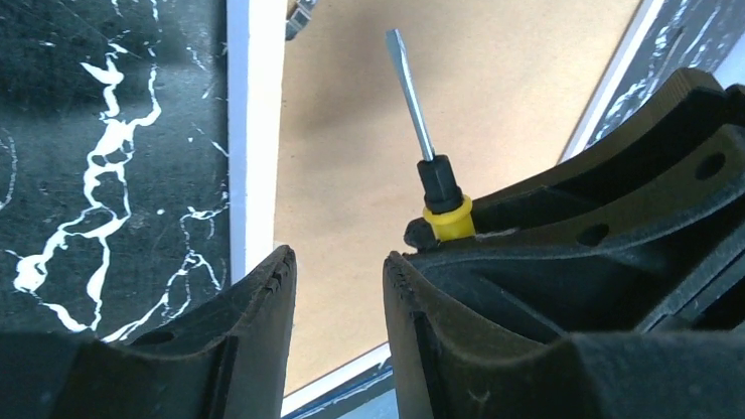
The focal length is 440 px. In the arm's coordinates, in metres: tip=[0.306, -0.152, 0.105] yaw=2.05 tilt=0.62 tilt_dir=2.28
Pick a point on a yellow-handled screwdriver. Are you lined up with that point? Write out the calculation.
Yellow-handled screwdriver: at (445, 200)
Where the gripper would land if lowered straight down: (250, 155)
Offset right in the image ≈ 0.045 m
Offset up in the image ≈ 0.004 m
Image right, in the arm's axes = (cos(yaw), sin(yaw)) = (cos(2.05), sin(2.05)) = (-0.461, 0.887)
Image up, in the arm's axes = (-sin(yaw), cos(yaw)) = (-0.887, -0.461)
Move = offset right × image right + offset up × image up = 0.045 × (-0.461, 0.887) + 0.004 × (-0.887, -0.461) = (-0.024, 0.038) m
New position = tip + move = (0.306, -0.152) + (-0.024, 0.038) = (0.282, -0.114) m
Distance to move = √((-0.024)² + 0.038²) = 0.045 m
Lined up (within 0.02 m)? 0.045 ≥ 0.02, so no
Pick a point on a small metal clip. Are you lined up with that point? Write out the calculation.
Small metal clip: at (306, 2)
Where the gripper would land if lowered straight down: (250, 155)
Offset right in the image ≈ 0.036 m
Offset up in the image ≈ 0.054 m
Image right, in the arm's axes = (cos(yaw), sin(yaw)) = (cos(2.05), sin(2.05)) = (-0.461, 0.887)
Image up, in the arm's axes = (-sin(yaw), cos(yaw)) = (-0.887, -0.461)
Move = offset right × image right + offset up × image up = 0.036 × (-0.461, 0.887) + 0.054 × (-0.887, -0.461) = (-0.064, 0.007) m
New position = tip + move = (0.306, -0.152) + (-0.064, 0.007) = (0.242, -0.145) m
Distance to move = √((-0.064)² + 0.007²) = 0.064 m
Lined up (within 0.02 m)? 0.064 ≥ 0.02, so no
